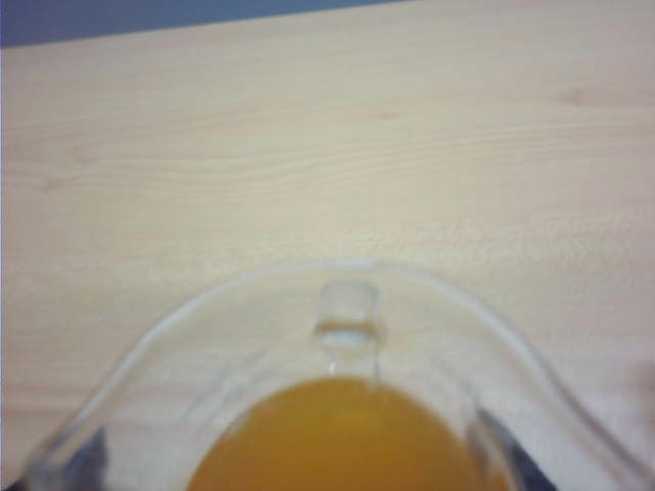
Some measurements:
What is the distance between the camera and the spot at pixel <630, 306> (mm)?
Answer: Estimated at 136 mm.
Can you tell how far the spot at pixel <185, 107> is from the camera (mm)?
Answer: Looks like 271 mm.
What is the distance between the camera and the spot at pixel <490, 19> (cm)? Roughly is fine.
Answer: Depth: 32 cm.
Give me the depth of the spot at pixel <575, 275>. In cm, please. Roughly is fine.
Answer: The depth is 15 cm.
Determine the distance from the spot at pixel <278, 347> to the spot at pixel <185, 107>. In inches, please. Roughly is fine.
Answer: That's roughly 7 in.
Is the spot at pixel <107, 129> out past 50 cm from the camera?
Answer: no
